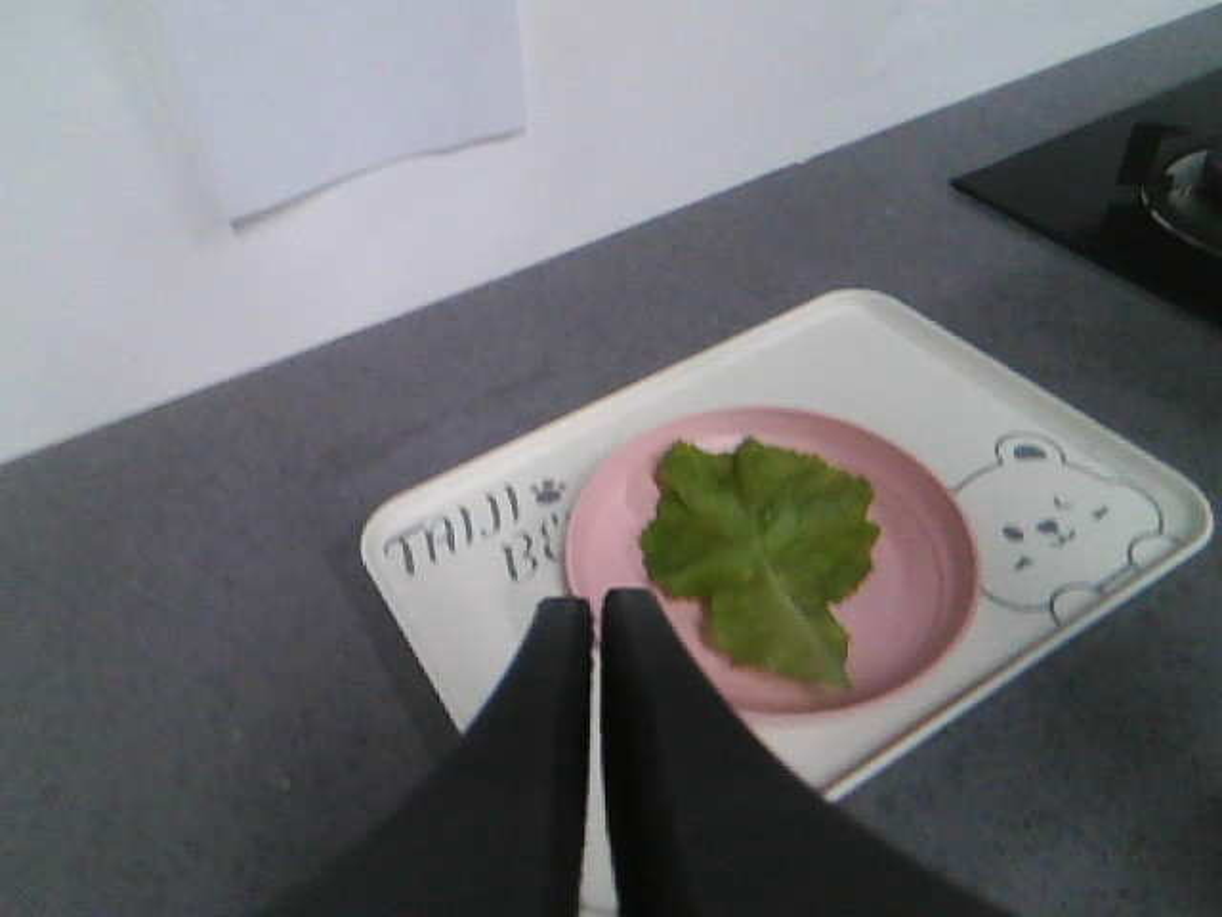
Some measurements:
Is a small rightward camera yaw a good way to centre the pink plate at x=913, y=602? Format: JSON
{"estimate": "yes"}
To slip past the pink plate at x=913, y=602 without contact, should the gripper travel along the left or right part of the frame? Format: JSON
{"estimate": "left"}
